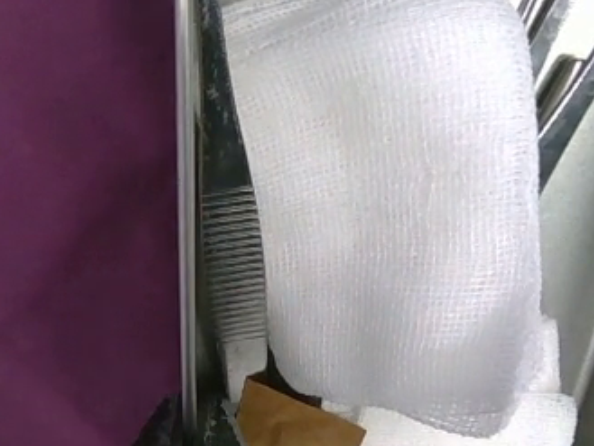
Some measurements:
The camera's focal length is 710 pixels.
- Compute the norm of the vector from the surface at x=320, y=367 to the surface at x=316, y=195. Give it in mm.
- 34 mm
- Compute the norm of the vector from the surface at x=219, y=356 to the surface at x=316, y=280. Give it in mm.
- 30 mm
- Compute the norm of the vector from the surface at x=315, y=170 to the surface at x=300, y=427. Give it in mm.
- 54 mm
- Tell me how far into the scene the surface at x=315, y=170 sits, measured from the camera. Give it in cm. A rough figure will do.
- 12 cm
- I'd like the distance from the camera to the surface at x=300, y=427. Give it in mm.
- 139 mm
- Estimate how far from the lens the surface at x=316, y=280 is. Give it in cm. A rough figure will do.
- 12 cm
